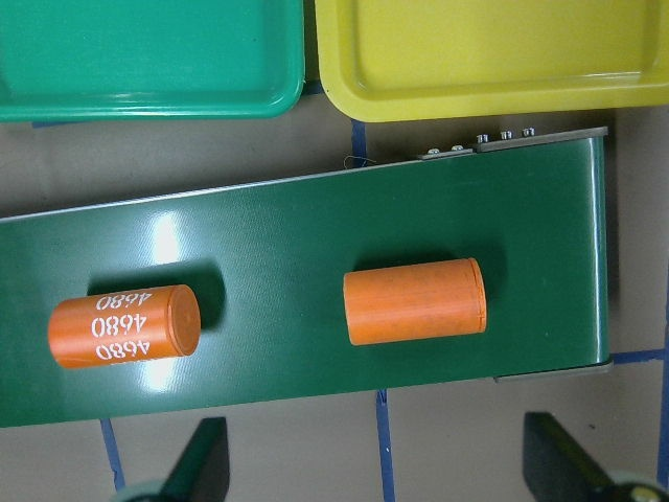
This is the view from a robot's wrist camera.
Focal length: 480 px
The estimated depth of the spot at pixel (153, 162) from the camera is 14.8 inches.
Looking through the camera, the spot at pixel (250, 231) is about 12.4 inches away.
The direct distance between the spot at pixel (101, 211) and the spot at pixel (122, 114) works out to 3.0 inches.
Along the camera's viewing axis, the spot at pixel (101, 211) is 12.5 inches out.
